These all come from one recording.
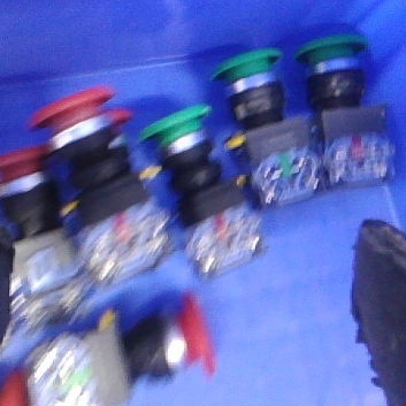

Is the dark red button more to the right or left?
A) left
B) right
A
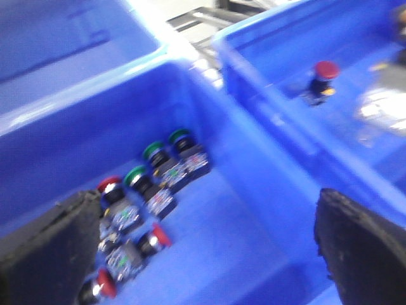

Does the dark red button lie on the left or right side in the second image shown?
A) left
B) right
B
